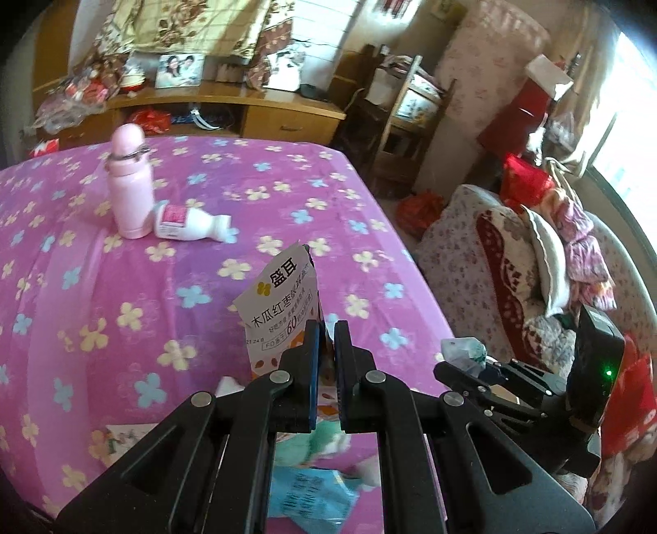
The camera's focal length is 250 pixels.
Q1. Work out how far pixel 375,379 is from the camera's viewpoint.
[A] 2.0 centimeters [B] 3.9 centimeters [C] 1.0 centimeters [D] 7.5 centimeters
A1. D

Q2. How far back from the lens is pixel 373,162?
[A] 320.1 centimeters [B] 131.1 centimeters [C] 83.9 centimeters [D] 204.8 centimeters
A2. B

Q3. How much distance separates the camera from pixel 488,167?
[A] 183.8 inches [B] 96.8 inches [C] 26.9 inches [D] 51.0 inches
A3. D

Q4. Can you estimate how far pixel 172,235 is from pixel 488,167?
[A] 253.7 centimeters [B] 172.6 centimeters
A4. B

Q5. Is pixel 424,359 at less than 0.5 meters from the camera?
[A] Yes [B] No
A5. A

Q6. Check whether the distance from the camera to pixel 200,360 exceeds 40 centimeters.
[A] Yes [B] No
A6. B

